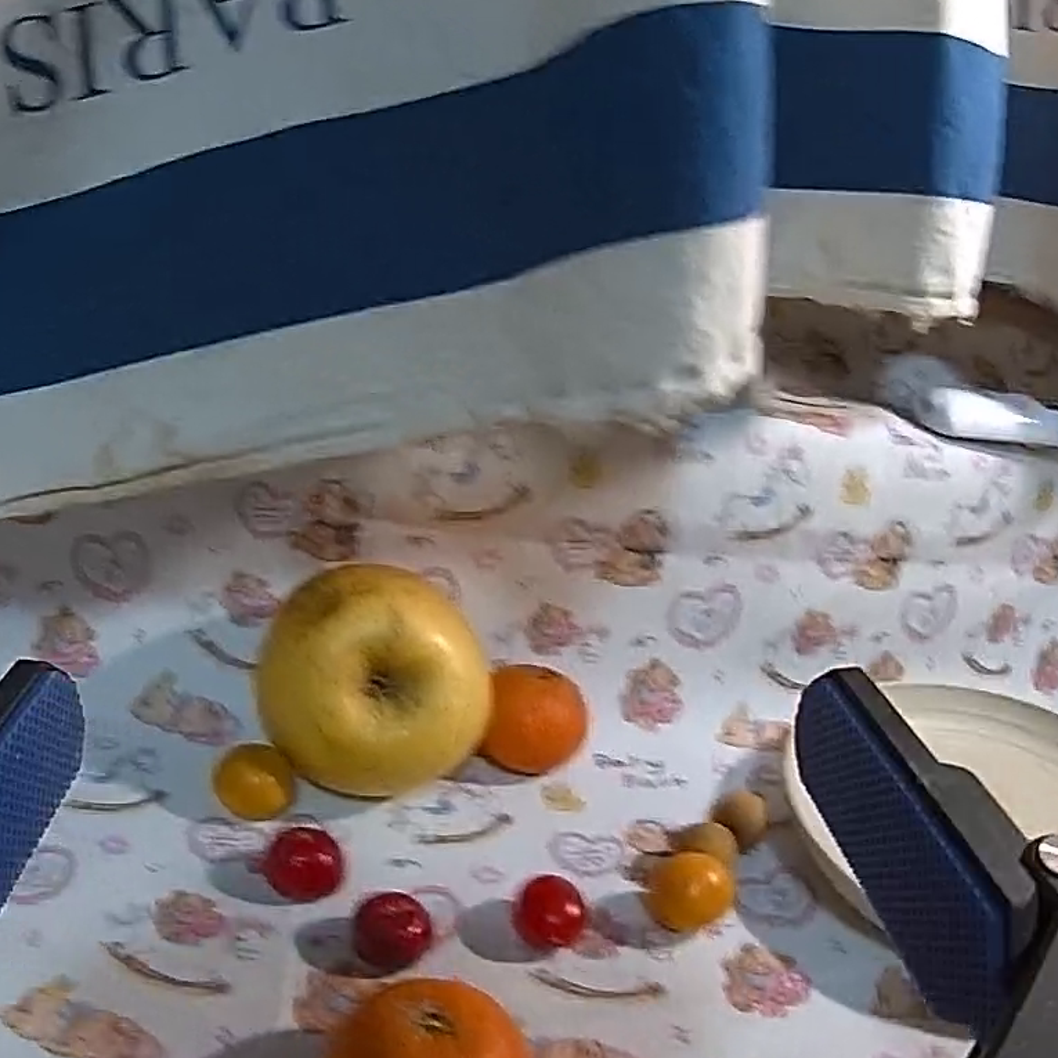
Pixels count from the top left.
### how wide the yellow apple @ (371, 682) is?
Approx. 0.081 m.

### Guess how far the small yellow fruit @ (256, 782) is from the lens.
Approx. 0.279 m.

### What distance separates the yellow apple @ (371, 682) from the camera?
Approx. 0.287 m.

